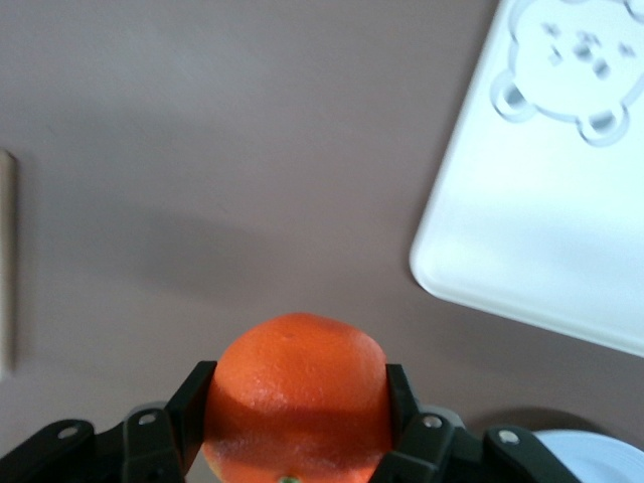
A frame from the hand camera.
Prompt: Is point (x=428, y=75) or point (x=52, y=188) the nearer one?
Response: point (x=428, y=75)

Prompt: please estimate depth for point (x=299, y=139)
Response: About 32.7 centimetres from the camera.

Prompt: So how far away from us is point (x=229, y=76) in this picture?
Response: I'd say 31.8 centimetres.

